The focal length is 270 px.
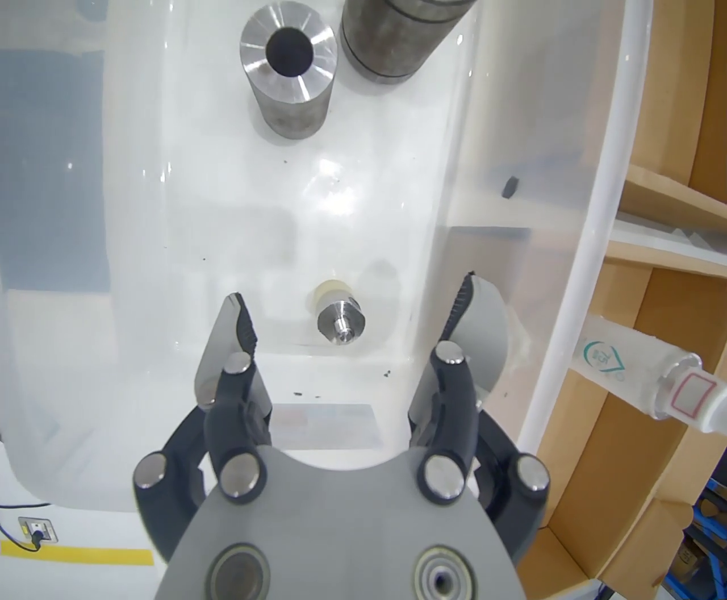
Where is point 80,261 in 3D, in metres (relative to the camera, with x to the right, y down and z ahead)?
(-0.161, -0.017, 0.152)

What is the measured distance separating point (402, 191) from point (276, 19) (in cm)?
10.4

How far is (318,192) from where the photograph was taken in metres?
0.165

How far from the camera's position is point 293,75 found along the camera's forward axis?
0.348 ft

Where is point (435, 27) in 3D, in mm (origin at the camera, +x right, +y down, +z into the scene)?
(33, -106, 103)

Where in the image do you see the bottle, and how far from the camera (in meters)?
(629, 370), 0.136 meters

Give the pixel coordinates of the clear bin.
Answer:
(605, 199)

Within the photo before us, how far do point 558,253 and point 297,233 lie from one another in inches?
5.30

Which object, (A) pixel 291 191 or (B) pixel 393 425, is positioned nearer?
(A) pixel 291 191

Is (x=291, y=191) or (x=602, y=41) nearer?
(x=602, y=41)

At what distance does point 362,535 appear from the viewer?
0.049 meters

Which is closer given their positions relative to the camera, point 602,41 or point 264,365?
point 602,41

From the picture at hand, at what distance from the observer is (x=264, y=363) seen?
0.187 m

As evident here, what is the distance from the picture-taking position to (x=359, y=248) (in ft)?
0.582

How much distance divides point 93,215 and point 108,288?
43 mm

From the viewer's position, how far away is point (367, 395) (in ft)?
0.677

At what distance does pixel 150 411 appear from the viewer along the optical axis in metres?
0.182

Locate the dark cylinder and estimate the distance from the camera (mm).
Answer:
(392, 40), 113 mm

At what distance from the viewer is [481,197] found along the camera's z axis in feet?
0.491

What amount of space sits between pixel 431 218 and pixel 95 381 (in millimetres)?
247
